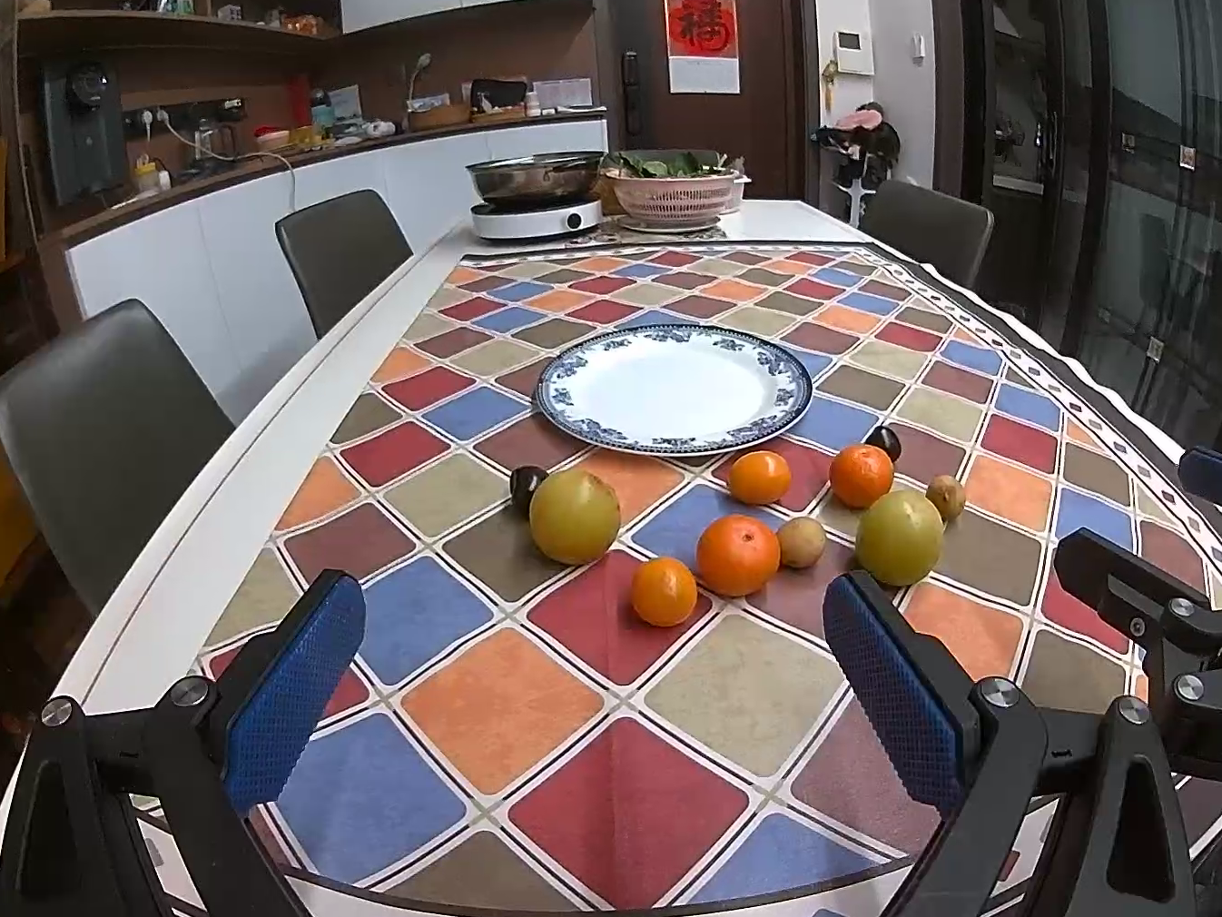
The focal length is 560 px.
Which direction, left or right from the camera's perspective, does the yellow-green fruit near (x=572, y=510) travel if someone pushes it directly away from the bigger orange near (x=860, y=478)?
Answer:
left
Drawing a vertical line through the bigger orange near (x=860, y=478), how many of the yellow-green fruit near (x=572, y=510) and the bigger orange near (x=860, y=478) lie strictly to its right in the picture: one or none?
Answer:
none
